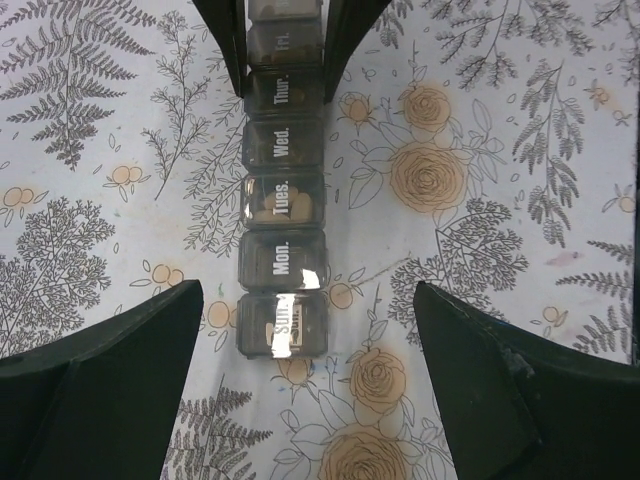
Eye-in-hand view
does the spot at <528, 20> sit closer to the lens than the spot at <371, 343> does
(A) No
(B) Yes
A

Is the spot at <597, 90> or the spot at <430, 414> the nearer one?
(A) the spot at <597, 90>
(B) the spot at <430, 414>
B

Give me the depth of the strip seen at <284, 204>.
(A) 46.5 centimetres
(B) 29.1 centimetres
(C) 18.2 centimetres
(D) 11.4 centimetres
C

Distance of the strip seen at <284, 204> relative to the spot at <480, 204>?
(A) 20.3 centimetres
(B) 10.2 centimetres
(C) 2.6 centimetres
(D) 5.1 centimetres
B

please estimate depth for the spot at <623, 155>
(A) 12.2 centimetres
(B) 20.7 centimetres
B

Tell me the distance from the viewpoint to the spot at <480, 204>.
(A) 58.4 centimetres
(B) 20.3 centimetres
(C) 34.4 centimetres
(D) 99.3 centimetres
B

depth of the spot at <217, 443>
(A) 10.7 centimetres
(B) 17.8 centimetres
B

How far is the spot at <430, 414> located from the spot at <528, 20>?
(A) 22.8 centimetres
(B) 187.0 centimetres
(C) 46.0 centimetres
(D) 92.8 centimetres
A

